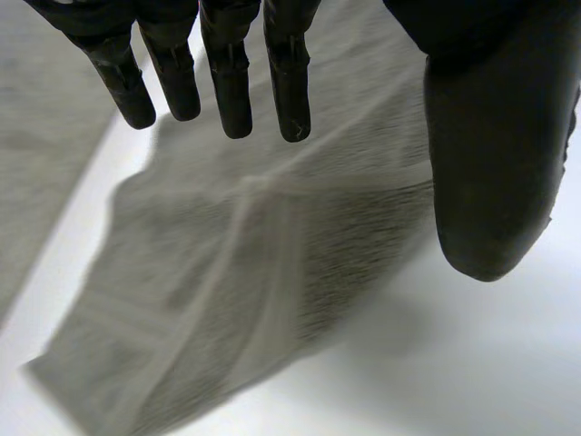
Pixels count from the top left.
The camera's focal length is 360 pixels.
Seen from the camera, pixel (72, 50) lies at a depth of 640 millimetres.
The estimated depth of pixel (24, 119) from the camera is 576 millimetres.
Out of pixel (41, 342) and pixel (18, 92), the one further from the camera is pixel (18, 92).
The distance between the camera and pixel (63, 151) comes out to 617 millimetres.
